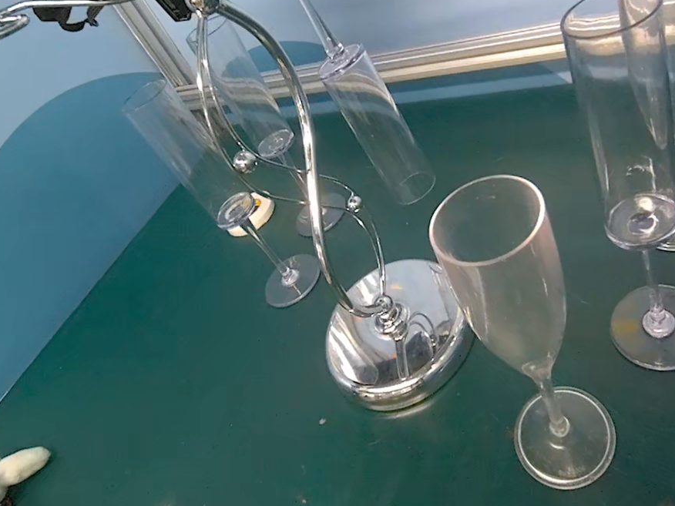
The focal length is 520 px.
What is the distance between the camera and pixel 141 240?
0.855m

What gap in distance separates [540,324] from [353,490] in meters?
0.237

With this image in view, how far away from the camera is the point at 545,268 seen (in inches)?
8.72

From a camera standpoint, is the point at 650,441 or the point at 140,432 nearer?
the point at 650,441

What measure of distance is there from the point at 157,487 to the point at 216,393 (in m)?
0.091

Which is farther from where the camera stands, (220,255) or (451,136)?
(220,255)

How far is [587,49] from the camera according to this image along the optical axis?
23.6cm

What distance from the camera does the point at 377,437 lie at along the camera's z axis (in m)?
0.430

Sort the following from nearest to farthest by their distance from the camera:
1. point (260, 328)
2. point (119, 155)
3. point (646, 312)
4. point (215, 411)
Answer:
1. point (646, 312)
2. point (215, 411)
3. point (260, 328)
4. point (119, 155)

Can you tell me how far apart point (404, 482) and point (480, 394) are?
8.6cm

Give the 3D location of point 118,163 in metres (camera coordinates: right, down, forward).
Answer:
(-0.354, -0.141, 0.911)

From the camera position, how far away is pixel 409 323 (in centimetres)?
46.2

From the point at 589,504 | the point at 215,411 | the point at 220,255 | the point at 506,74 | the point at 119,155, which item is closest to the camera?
the point at 589,504

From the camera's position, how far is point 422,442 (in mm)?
406

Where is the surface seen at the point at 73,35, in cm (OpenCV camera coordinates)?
(-39.6, -31.4, 84.6)

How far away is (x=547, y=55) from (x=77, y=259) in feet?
2.431

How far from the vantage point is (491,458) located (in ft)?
1.217

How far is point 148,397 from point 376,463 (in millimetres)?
302

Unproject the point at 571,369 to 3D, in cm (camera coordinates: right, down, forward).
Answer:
(18.3, 8.4, 38.3)

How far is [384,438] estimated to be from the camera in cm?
42.6

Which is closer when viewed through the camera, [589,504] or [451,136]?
[589,504]

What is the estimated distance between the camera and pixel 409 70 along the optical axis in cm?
67.3

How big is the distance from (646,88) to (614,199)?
0.075 meters
